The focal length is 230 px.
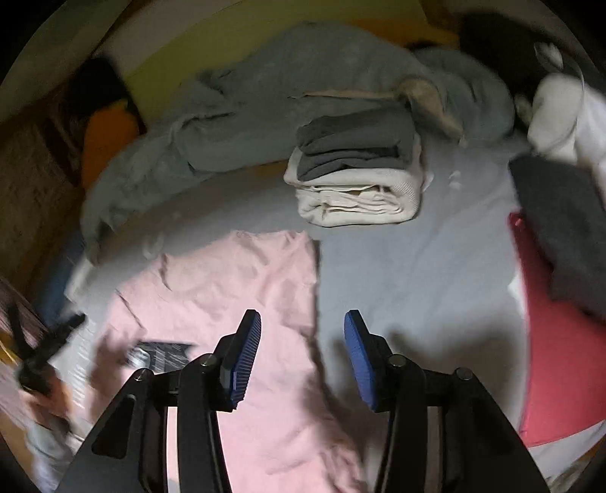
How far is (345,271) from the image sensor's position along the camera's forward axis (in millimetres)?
234

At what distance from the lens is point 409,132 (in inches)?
8.38

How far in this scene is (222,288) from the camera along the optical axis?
277 mm

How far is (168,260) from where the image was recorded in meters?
0.374

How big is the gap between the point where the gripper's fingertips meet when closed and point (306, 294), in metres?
0.097

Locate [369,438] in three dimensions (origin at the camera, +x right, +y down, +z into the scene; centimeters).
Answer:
(5.0, 13.9, 13.3)

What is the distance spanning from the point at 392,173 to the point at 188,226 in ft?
1.290

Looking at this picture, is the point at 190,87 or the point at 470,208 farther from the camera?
the point at 190,87

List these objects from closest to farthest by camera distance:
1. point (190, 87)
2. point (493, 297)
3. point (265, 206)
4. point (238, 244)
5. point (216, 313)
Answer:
point (493, 297), point (216, 313), point (238, 244), point (265, 206), point (190, 87)

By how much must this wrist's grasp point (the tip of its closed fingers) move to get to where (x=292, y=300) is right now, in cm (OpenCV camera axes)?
(-1.2, 0.8, 9.8)

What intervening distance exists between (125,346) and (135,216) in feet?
1.752

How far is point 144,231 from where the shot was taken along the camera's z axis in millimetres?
529

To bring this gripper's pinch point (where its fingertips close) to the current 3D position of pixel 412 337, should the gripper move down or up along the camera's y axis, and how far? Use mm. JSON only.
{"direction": "down", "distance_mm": 29}

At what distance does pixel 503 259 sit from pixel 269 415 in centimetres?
25.6

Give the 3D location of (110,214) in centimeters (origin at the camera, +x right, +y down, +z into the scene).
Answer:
(-69.6, -15.0, 62.1)

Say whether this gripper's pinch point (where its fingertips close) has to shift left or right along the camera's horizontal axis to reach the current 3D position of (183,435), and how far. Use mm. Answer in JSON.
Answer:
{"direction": "left", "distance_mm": 33}

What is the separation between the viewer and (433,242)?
207mm

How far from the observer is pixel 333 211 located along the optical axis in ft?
0.913

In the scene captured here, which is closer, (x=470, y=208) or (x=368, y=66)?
(x=470, y=208)

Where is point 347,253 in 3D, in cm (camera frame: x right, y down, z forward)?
(4.8, -0.3, 24.8)

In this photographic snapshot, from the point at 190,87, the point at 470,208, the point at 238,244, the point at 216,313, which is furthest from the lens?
the point at 190,87

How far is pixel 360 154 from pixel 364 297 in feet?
0.505

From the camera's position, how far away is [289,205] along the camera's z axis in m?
0.344

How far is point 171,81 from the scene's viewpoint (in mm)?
704

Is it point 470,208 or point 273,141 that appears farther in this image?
point 273,141

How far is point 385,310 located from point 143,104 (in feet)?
4.237

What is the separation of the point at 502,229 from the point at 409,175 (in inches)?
4.77
